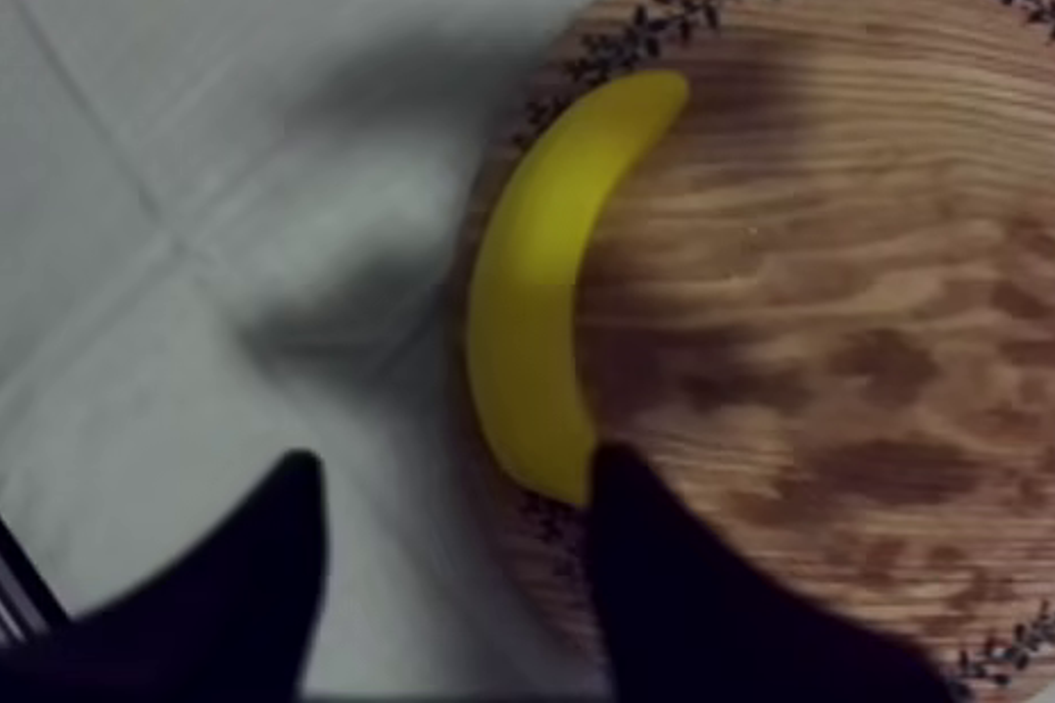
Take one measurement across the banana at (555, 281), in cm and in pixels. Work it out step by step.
Actual size ≈ 12.4 cm
Endpoints: (507, 474), (605, 85)
Apparent size = √((605 - 507)² + (474 - 85)²) = 401 px
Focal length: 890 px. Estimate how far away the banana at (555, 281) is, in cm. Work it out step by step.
Distance = focal length × actual size / apparent size = 890 × 12.4 / 401 = 27.5 cm
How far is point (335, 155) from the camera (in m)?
0.310
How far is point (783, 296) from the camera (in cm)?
28.9
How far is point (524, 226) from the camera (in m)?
0.260
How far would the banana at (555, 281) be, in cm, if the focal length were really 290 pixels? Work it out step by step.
Distance = focal length × actual size / apparent size = 290 × 12.4 / 401 = 9.0 cm
